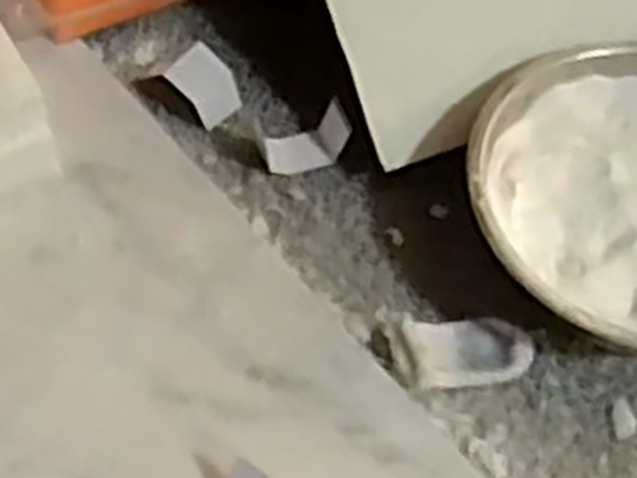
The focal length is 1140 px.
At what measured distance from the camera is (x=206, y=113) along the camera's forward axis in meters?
0.514

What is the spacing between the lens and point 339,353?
456 millimetres

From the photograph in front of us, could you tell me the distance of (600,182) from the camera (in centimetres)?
48.0

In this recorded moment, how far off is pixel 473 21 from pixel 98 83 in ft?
0.565

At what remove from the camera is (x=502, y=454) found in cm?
44.7

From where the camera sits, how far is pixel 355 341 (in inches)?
18.20

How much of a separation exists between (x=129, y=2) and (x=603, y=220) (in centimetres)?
23.7

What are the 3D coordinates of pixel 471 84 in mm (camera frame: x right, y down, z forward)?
(67, -68, 510)

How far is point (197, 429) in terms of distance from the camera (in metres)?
0.427

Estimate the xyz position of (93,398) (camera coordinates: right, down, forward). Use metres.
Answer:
(-0.086, 0.061, 0.428)

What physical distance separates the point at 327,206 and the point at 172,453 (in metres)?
0.139

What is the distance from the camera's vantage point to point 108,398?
42.9 centimetres

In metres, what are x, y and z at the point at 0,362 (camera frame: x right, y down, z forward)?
(-0.124, 0.048, 0.433)

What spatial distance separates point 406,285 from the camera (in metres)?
0.486

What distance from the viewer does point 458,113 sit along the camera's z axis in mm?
505

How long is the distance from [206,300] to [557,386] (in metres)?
0.144

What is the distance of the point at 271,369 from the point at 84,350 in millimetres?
73
